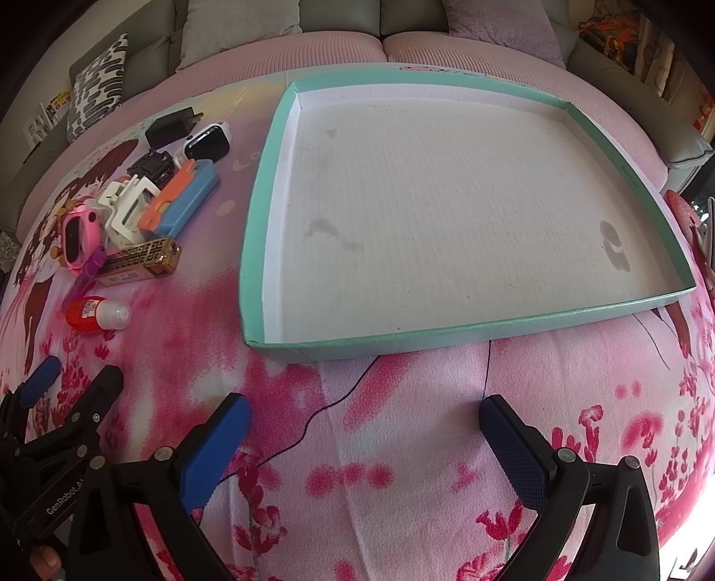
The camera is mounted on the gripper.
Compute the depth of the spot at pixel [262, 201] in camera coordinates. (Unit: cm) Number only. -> 11.9
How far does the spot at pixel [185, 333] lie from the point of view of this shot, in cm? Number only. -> 11.8
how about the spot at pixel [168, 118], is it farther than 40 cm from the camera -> no
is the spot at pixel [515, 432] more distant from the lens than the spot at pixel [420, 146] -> no
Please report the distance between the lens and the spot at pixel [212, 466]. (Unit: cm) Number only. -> 7.1
